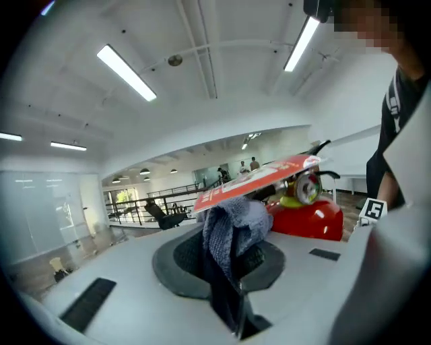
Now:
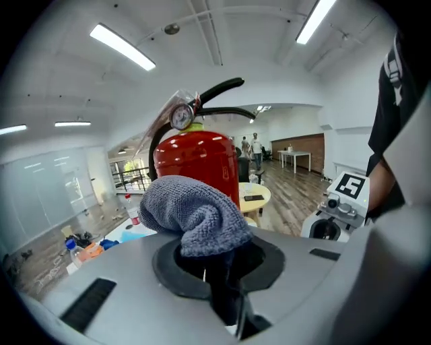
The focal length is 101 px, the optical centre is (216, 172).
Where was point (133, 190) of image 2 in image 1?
[126, 223]
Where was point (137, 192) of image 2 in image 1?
[131, 225]
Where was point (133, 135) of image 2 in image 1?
[129, 165]
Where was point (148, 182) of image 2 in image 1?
[143, 215]
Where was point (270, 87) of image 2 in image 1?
[260, 115]
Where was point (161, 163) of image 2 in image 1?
moved
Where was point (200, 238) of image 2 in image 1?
moved
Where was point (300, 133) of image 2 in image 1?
[290, 154]
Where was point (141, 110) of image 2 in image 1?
[138, 140]
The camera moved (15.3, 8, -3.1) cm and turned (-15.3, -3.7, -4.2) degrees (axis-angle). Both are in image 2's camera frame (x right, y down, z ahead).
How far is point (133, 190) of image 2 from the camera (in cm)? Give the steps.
Match in image 1: (126, 223)
Lens distortion: too large to triangulate
Estimated depth ≈ 359.0 cm
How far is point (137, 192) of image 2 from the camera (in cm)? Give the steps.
Match in image 1: (131, 225)
Lens distortion: too large to triangulate
Estimated depth ≈ 337.7 cm
